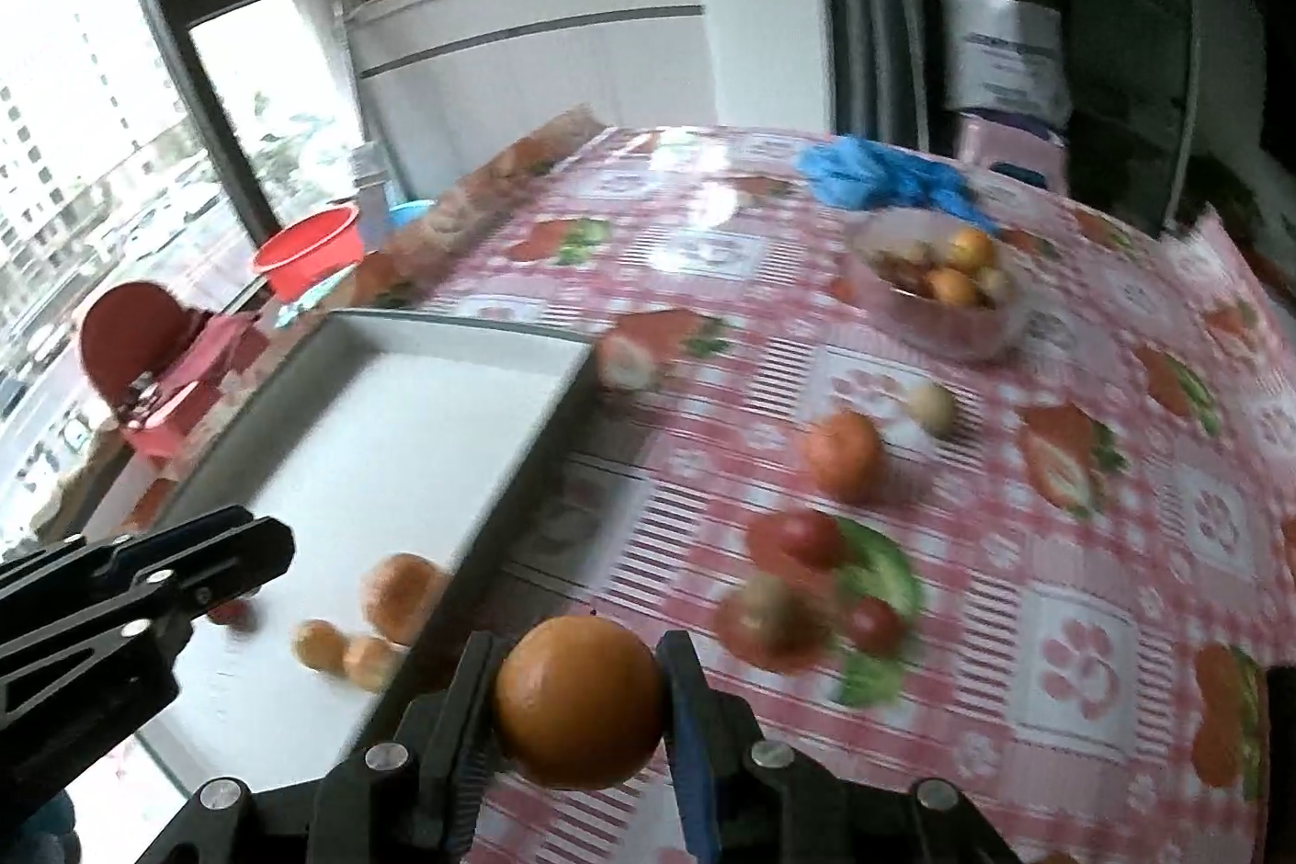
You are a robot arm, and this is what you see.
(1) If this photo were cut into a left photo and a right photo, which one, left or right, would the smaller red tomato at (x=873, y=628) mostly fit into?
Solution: Right.
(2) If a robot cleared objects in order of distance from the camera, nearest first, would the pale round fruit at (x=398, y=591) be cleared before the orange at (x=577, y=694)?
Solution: No.
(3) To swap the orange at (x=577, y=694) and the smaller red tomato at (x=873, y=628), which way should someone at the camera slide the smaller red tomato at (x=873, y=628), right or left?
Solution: Left.
